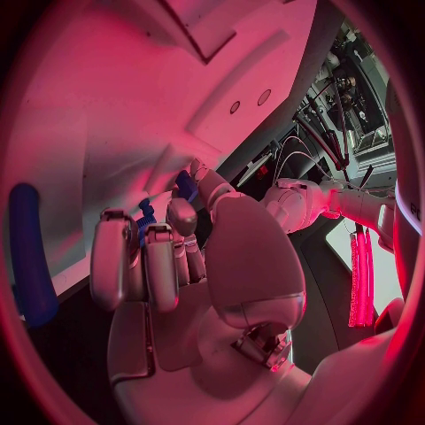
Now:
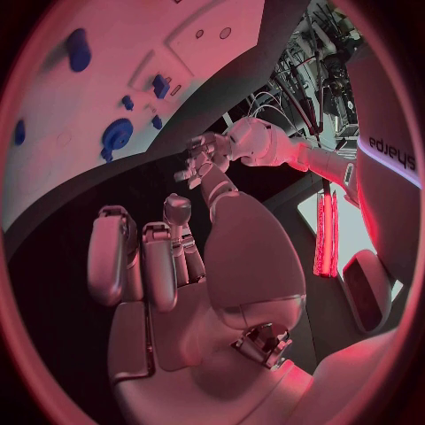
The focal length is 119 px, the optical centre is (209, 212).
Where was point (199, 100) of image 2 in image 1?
[226, 166]
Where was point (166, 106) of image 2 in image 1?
hidden
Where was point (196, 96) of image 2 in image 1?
[222, 166]
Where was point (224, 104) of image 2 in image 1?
[249, 158]
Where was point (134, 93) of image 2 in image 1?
[150, 194]
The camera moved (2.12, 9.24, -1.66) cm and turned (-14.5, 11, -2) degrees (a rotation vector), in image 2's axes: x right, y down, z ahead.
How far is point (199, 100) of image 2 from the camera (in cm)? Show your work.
In image 1: (226, 166)
Lens distortion: too large to triangulate
Estimated depth ≈ 28.8 cm
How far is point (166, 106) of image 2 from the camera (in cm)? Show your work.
In image 1: hidden, so can't triangulate
Estimated depth ≈ 21.3 cm
